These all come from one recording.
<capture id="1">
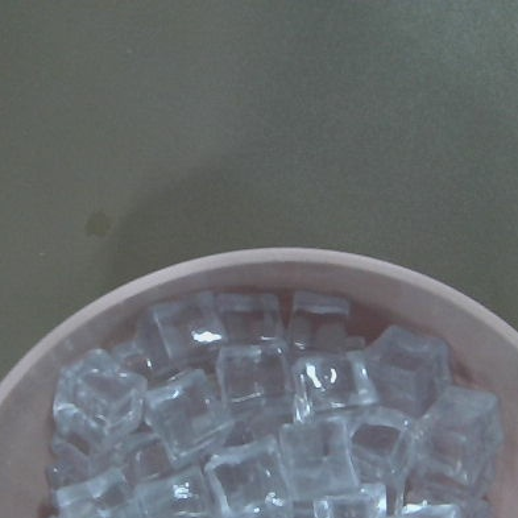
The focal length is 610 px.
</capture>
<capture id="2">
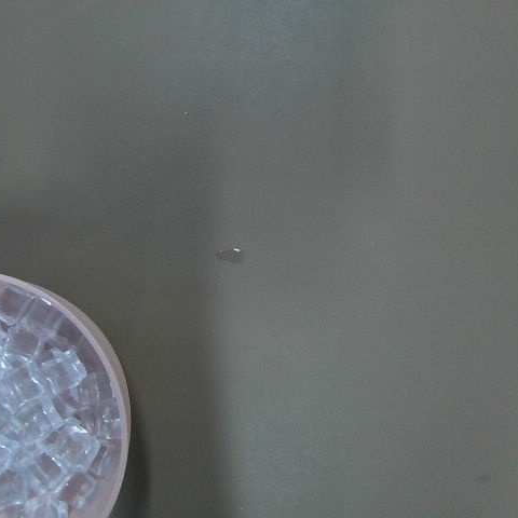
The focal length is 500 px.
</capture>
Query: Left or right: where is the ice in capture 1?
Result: Right.
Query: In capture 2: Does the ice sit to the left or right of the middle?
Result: Left.
